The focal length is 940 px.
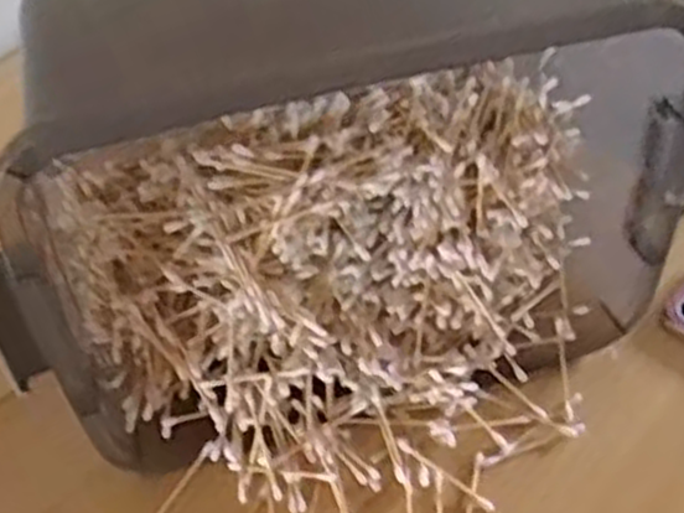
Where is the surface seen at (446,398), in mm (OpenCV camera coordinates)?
(66, 90, 583)

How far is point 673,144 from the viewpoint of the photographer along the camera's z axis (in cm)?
53.1

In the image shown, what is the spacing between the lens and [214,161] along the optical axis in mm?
554

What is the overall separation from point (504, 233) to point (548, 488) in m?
0.165

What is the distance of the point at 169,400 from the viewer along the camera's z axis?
1.950 ft

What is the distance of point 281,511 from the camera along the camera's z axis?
0.554 meters

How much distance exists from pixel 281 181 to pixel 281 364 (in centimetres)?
11.3

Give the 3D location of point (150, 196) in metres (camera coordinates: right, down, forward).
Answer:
(-0.111, -0.033, 0.564)

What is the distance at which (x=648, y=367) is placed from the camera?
625mm

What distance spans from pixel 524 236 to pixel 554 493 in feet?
0.555

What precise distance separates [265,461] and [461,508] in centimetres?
12.2

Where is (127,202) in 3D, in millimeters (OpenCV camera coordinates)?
(-127, -30, 575)

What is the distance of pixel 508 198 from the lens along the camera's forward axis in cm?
59.5

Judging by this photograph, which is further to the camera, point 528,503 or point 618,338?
point 618,338

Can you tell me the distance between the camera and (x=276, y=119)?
1.875ft

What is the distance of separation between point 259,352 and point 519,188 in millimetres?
194

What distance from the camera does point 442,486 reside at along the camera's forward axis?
22.22 inches

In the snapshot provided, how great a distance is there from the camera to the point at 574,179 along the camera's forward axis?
2.109 ft

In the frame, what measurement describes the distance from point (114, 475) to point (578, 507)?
28.3cm

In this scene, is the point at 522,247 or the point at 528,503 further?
the point at 522,247
